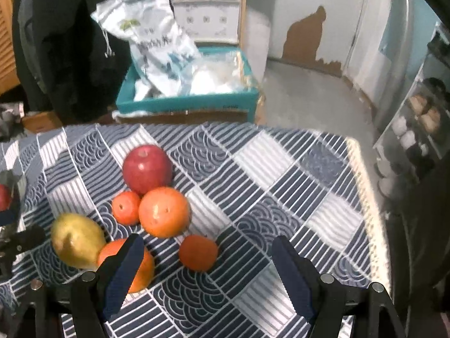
Prompt: How must the red apple at (147,166) translate in the camera frame (left/right, up/down, forward/back) to arrive where the bright orange at (164,209) is? In cm, please.
Response: 2.6 centimetres to the right, 5.1 centimetres down, 1.6 centimetres back

Prompt: Compared with 8 centimetres, is the bright orange at (164,209) wider? True or false?
Response: False

